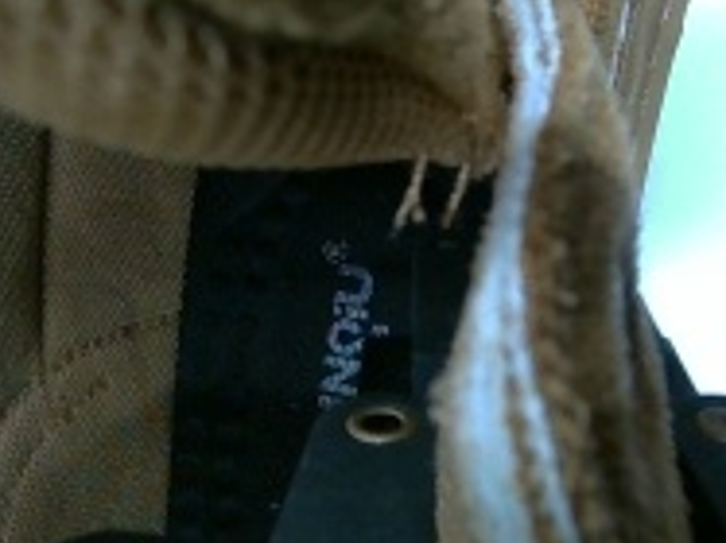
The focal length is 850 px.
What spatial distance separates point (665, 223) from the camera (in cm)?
36.9

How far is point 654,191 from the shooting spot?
14.54 inches

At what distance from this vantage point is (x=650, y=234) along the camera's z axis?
37.0 cm

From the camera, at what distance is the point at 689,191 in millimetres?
365
